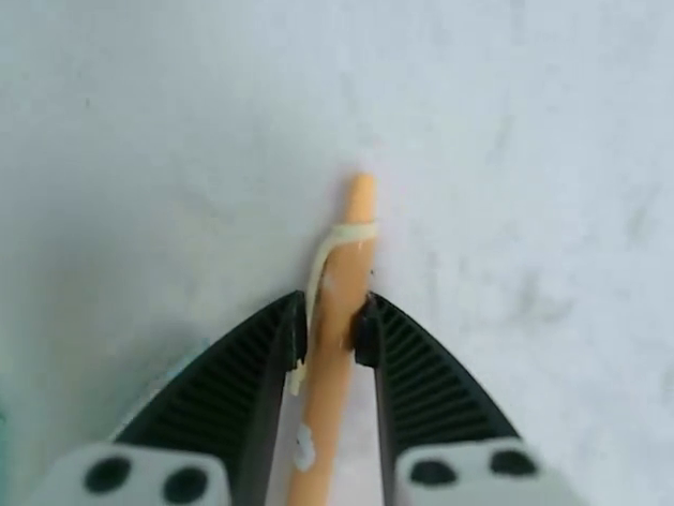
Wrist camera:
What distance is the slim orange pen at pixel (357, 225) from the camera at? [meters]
0.137 meters.
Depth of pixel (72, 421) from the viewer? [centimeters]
16.4 centimeters.
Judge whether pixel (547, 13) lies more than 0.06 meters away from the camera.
Yes.
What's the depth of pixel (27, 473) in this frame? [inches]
6.7 inches.
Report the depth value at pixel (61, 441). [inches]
6.5 inches.
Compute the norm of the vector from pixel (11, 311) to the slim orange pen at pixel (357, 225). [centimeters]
11.1 centimeters.
